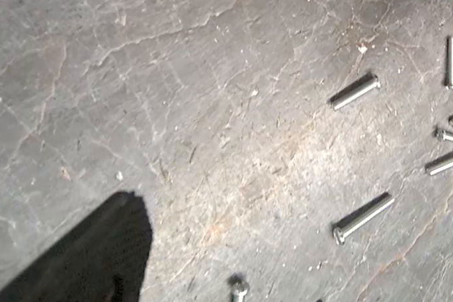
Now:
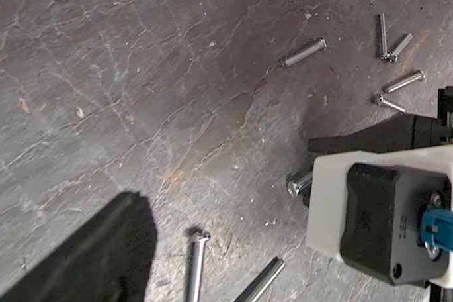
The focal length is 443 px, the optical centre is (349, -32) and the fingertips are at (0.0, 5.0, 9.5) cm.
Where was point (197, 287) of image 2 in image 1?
out of view
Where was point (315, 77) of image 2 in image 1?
[369, 116]
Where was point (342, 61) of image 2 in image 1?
[401, 96]
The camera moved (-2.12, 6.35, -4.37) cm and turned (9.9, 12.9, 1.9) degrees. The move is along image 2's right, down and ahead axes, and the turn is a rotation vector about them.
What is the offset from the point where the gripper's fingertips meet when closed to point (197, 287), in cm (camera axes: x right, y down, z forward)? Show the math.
In image 1: out of view, so can't triangulate
Depth ≈ 21.6 cm
Right of the camera ≈ -7.4 cm
Down from the camera ≈ 14.6 cm
Offset = (right, down, depth) - fingertips = (-7.4, 14.6, 21.6) - (0.0, 5.0, 9.5) = (-7.4, 9.6, 12.1) cm
If I closed now, would that point be between the fingertips? no
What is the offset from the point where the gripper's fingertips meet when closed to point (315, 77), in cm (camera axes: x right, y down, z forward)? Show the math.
In image 1: (369, 116)
Lens distortion: small
Corrected for the turn = (369, 116) rotated by (-9.9, -12.9, -1.9) degrees = (273, 211)
Parallax in y = 211 - 77 = 134 px
Pixels from centre = 211 - (-32) = 243 px
Depth = (focal length · move down - pixels from centre · move ahead) / parallax = (443 · 6.35 - 243 · (-4.37)) / 134 = (2813.05 - (-1061.91)) / 134 = 3874.96 / 134 = 28.9 cm
Right of the camera ≈ -2.2 cm
Down from the camera ≈ 6.7 cm
Offset = (right, down, depth) - fingertips = (-2.2, 6.7, 28.9) - (0.0, 5.0, 9.5) = (-2.2, 1.7, 19.4) cm
If I closed now, would that point be between the fingertips? no
